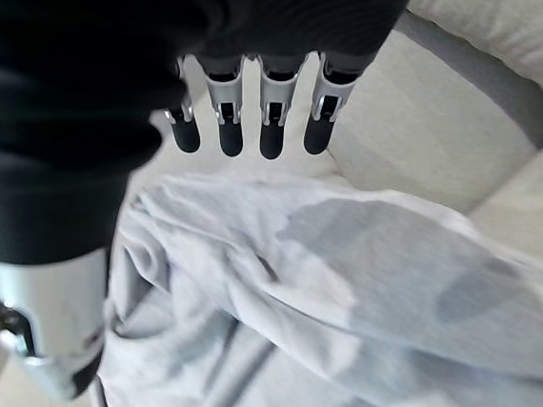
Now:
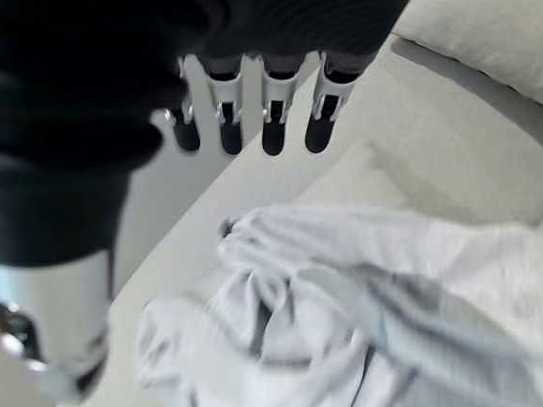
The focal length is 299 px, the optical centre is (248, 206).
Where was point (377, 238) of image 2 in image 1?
[244, 206]
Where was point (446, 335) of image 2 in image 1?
[284, 304]
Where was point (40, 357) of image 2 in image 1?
on the gripper
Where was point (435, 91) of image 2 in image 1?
[387, 47]
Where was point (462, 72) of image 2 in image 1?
[417, 24]
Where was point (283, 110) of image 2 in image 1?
on the gripper
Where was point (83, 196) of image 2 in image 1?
on the gripper
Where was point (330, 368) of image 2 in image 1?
[183, 336]
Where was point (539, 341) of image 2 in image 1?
[370, 313]
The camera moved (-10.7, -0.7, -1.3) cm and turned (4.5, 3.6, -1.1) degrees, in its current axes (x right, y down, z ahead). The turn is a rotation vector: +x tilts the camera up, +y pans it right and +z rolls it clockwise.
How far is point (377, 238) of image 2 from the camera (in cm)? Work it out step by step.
Match in image 1: (244, 206)
Lens distortion: small
Without the rotation = (244, 206) rotated by (-4.5, -3.6, 1.1) degrees = (225, 229)
Parallax in x = 225 − 377 = -152 px
Pixels from centre = 225 − 248 = -23 px
Depth = (focal length × move right − pixels from centre × move ahead) ÷ parallax = (299 × (-10.7) − (-23) × (-1.3)) ÷ (-152) = (-3199.3 − 29.9) ÷ (-152) = -3229.2 ÷ (-152) = 21.2 cm
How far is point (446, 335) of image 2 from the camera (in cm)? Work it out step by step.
Match in image 1: (284, 304)
Lens distortion: small
Without the rotation = (284, 304) rotated by (-4.5, -3.6, 1.1) degrees = (264, 331)
Parallax in x = 264 − 446 = -182 px
Pixels from centre = 264 − 248 = 16 px
Depth = (focal length × move right − pixels from centre × move ahead) ÷ parallax = (299 × (-10.7) − 16 × (-1.3)) ÷ (-182) = (-3199.3 − (-20.8)) ÷ (-182) = -3178.5 ÷ (-182) = 17.5 cm
